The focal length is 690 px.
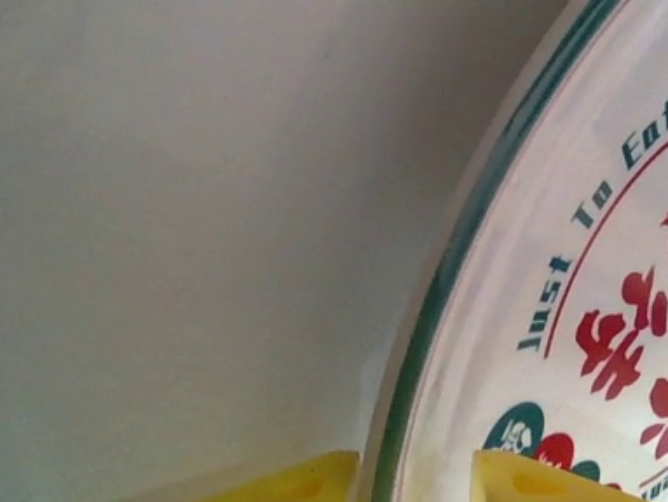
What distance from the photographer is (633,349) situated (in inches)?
4.80

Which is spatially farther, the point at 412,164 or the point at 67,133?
the point at 412,164

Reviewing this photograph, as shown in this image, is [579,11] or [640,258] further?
[640,258]

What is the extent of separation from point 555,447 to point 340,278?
0.06 m

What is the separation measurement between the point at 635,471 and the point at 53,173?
0.13m

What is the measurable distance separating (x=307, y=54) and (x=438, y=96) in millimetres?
19

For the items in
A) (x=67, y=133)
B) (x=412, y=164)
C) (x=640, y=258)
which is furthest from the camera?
(x=640, y=258)

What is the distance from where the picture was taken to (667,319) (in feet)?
0.41

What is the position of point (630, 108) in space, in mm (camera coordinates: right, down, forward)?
(42, -20, 93)

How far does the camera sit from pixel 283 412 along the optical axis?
90mm

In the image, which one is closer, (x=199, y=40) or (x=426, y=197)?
(x=199, y=40)

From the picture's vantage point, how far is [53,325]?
0.232 ft

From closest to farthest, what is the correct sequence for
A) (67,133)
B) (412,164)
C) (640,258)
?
(67,133), (412,164), (640,258)

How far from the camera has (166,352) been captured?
7.8 cm

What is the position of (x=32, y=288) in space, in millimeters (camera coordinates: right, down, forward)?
(-28, 3, 68)

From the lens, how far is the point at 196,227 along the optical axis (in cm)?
7.4

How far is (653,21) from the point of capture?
0.285ft

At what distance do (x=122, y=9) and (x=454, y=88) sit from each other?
41 mm

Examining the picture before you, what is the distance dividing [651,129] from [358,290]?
0.05 meters

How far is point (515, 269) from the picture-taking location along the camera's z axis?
0.09 meters

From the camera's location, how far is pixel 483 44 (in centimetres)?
8.5

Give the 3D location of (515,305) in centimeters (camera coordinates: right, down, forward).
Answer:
(2.6, 0.8, 9.6)
